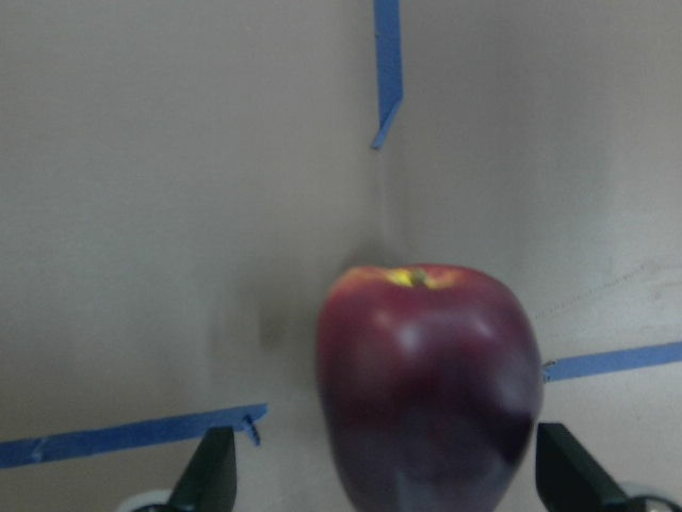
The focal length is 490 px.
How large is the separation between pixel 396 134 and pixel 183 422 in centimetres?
13.5

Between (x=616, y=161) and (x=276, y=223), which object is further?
(x=616, y=161)

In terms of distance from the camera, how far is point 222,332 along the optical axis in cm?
18.4

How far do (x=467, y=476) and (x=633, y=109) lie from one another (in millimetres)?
165

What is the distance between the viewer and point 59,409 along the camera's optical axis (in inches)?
6.92

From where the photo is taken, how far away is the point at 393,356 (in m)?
0.170

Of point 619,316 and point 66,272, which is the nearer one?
point 66,272

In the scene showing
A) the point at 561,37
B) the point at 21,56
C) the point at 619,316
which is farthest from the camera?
the point at 619,316

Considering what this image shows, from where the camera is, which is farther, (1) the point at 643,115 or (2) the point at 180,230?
(1) the point at 643,115

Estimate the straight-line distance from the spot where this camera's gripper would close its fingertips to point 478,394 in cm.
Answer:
3.8

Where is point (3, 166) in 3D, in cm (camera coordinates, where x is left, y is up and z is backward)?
(11.2, 3.0, -16.3)

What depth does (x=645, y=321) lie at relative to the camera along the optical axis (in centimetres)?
22.3

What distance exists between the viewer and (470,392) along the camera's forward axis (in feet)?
0.563

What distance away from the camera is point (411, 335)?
6.74 inches

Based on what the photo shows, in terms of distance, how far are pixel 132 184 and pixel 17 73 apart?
0.049 metres

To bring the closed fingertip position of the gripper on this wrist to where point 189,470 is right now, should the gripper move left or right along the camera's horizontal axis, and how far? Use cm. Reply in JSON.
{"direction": "left", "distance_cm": 5.0}

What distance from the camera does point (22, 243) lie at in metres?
0.167

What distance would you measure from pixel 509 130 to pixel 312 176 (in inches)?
3.23

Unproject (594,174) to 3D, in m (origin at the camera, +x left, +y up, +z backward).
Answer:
(-0.106, 0.035, -0.209)

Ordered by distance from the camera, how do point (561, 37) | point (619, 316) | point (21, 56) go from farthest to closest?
point (619, 316), point (561, 37), point (21, 56)

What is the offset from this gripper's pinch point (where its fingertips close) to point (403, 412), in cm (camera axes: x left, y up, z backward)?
(-0.8, 0.5, -0.9)

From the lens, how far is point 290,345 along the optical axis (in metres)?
0.190

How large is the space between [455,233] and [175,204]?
0.353ft

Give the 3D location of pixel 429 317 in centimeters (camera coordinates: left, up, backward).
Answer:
(-3.0, -2.1, -17.5)

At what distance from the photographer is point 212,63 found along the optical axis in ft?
0.565

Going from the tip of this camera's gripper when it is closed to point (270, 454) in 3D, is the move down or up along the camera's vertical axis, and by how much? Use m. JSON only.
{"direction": "down", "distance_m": 0.020}

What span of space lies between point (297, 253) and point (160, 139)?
63mm
